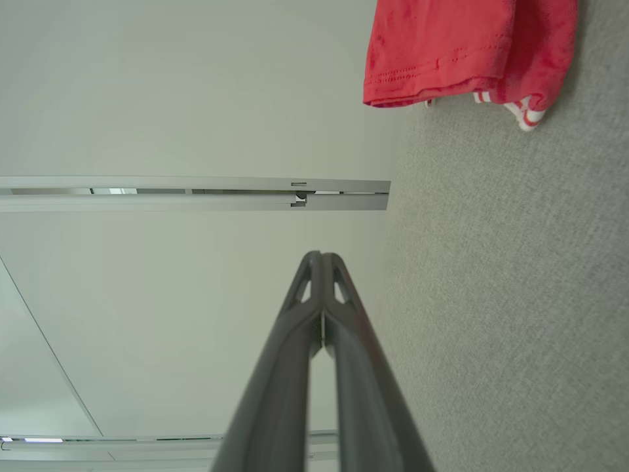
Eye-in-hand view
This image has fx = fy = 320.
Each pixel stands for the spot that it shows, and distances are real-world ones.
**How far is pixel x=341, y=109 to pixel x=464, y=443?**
Between pixel x=341, y=109 and pixel x=464, y=443, the distance is 0.462 m.

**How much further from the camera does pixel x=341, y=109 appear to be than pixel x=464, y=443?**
Pixel x=341, y=109 is farther from the camera than pixel x=464, y=443 by 0.288 m.

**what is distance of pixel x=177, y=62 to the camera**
Pixel x=177, y=62 is at a depth of 0.468 m.

